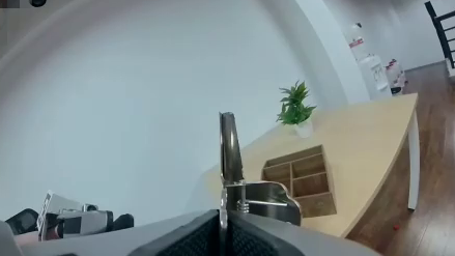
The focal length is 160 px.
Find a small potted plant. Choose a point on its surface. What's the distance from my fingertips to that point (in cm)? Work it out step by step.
Where the fingertips would meet: pixel (213, 206), depth ≈ 10.7 cm
Small potted plant: pixel (294, 114), depth ≈ 73.9 cm
Forward = object depth − fingertip depth = 73.9 − 10.7 = 63.2 cm
Right of the fingertips ≈ 36.4 cm
Down from the fingertips ≈ -14.5 cm
Total distance = √(forward² + right² + down²) = √(63.2² + 36.4² + (-14.5)²) = 74.4 cm
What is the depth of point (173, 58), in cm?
111.4
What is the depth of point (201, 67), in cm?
116.7
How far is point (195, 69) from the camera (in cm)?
115.7
